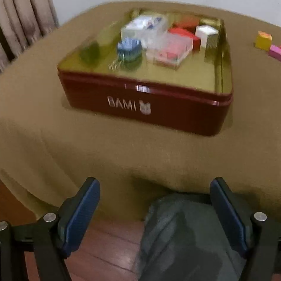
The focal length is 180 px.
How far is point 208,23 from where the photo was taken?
26.2 cm

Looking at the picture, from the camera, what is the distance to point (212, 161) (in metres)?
0.15

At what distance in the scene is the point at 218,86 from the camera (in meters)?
0.20

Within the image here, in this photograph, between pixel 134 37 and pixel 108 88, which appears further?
pixel 134 37

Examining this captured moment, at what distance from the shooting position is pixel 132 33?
244 millimetres

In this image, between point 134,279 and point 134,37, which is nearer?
point 134,37

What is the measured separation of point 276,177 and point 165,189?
10.9 centimetres

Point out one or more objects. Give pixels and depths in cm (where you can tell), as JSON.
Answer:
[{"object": "red tin", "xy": [148, 106], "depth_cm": 15.3}, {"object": "clear box", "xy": [145, 28]}, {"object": "table", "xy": [104, 156], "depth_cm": 16.6}, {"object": "wood floor", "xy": [104, 253], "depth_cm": 57.2}, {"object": "red box", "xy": [186, 33], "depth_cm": 26.5}, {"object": "white box", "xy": [206, 33], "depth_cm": 24.4}]

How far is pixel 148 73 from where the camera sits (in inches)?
8.95

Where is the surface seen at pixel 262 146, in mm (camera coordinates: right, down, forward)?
(120, 8, 151)

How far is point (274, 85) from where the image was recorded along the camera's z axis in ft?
0.67

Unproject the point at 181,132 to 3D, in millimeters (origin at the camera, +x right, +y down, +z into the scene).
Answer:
(38, -7, 166)

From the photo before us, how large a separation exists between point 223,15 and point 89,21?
388 millimetres

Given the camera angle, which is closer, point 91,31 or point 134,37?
point 134,37

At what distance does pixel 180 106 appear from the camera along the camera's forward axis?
0.14 meters

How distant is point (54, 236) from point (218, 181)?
9.1 centimetres

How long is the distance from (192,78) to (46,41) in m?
0.37

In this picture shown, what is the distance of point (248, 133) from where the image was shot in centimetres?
16.2
